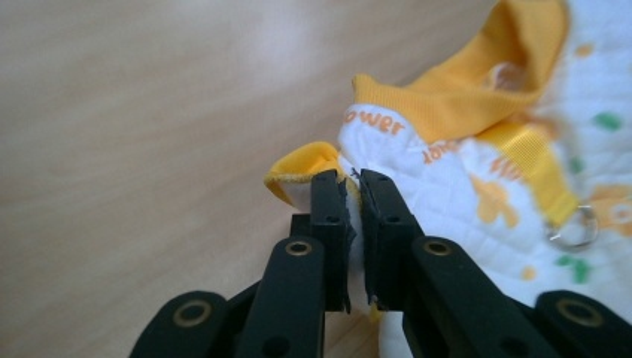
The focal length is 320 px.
- Point to the garment, then give the depth in m. Answer 'none' if you can't see it.
- (477, 172), 0.131 m
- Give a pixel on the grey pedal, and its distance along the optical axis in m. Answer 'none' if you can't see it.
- none
